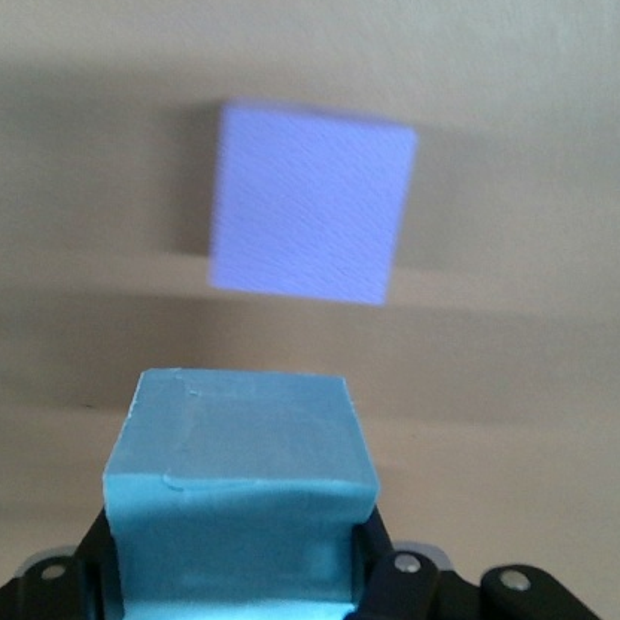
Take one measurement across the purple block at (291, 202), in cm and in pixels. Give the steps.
Actual size: about 6.3 cm
Edge pixels: (214, 193), (403, 216)
Apparent size = sqrt((403 - 214)^2 + (216 - 193)^2) = 190 px
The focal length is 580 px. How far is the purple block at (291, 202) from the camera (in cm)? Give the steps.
Depth = focal length * actual size / apparent size = 580 * 6.3 / 190 = 19.2 cm
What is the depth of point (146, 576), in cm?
13.1
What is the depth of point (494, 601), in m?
0.102
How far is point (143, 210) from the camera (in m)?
0.250
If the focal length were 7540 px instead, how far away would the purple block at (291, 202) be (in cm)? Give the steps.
Depth = focal length * actual size / apparent size = 7540 * 6.3 / 190 = 250.0 cm
